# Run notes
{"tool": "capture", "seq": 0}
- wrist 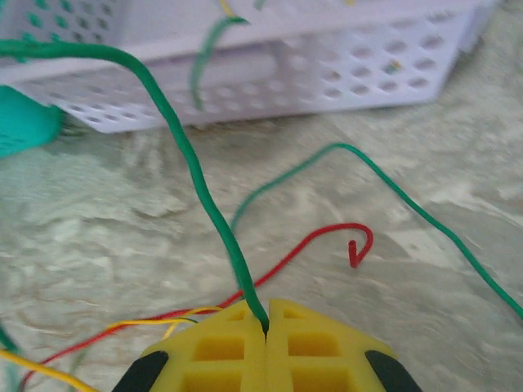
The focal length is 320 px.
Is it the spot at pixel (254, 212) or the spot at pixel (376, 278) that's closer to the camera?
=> the spot at pixel (376, 278)
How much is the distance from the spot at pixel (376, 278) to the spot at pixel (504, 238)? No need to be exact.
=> approx. 0.07 m
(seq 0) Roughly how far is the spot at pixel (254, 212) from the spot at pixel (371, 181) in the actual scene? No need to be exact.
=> approx. 0.07 m
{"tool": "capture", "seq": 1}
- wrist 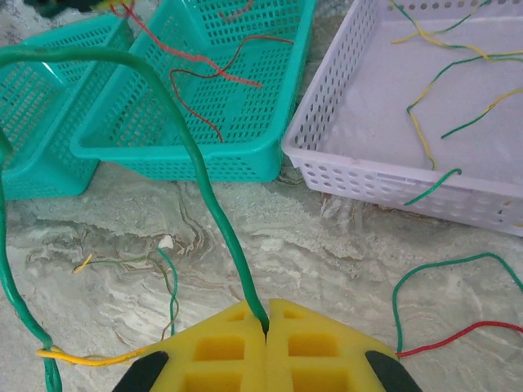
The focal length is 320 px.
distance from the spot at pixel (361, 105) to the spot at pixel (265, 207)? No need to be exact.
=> approx. 0.18 m
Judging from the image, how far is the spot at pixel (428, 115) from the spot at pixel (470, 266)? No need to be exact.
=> approx. 0.18 m
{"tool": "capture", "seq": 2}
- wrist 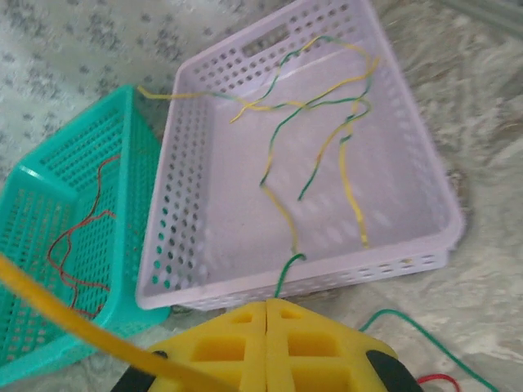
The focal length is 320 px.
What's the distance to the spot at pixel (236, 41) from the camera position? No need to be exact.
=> approx. 0.41 m
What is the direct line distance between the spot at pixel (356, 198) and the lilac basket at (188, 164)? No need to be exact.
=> approx. 0.20 m
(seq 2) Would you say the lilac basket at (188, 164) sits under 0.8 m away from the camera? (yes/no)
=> yes
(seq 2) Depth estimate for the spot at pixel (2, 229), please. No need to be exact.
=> approx. 0.44 m
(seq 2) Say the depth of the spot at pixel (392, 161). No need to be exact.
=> approx. 0.31 m
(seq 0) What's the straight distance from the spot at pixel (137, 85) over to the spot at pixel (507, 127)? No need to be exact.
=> approx. 0.20 m
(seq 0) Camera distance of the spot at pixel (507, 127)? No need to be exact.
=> approx. 0.17 m
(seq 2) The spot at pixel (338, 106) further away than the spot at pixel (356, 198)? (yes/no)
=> yes
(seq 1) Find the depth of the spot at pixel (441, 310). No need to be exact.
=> approx. 0.26 m
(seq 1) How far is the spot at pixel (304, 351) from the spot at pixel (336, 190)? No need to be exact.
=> approx. 0.27 m
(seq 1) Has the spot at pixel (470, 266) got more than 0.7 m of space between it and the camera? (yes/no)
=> no
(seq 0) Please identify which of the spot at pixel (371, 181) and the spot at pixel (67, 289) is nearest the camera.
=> the spot at pixel (371, 181)
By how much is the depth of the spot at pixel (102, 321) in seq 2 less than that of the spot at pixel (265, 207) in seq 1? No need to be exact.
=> 0.12 m
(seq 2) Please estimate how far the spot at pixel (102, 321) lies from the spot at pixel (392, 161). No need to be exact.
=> approx. 0.29 m
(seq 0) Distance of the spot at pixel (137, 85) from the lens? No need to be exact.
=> approx. 0.17 m
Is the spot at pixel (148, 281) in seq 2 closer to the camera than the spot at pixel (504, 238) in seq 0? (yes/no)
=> no
